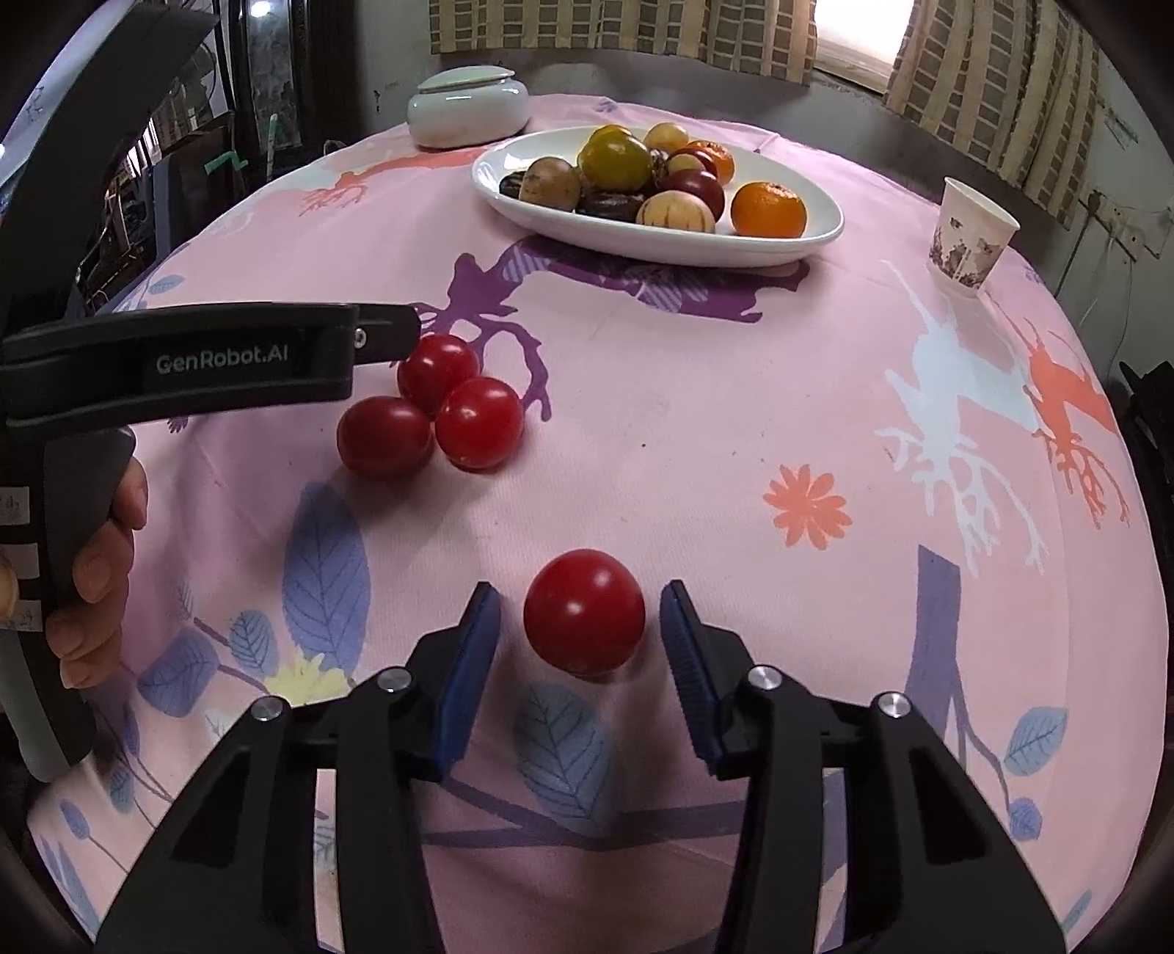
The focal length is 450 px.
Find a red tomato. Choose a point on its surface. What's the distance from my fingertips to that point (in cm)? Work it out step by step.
Where the fingertips would meet: pixel (585, 603), depth: about 12.9 cm
Red tomato: pixel (585, 604), depth: about 10.1 cm
Ahead = object depth - fingertip depth = 10.1 - 12.9 = -2.8 cm
Right of the fingertips: about 0.0 cm
Down from the fingertips: about -0.8 cm
Total distance = sqrt(ahead^2 + right^2 + down^2) = sqrt((-2.8)^2 + 0.0^2 + (-0.8)^2) = 2.9 cm
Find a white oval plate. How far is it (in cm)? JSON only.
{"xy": [646, 243], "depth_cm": 18.9}
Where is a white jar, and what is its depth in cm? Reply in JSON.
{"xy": [467, 104], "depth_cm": 33.0}
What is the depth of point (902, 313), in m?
0.22
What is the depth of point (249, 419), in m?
0.16
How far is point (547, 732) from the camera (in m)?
0.11
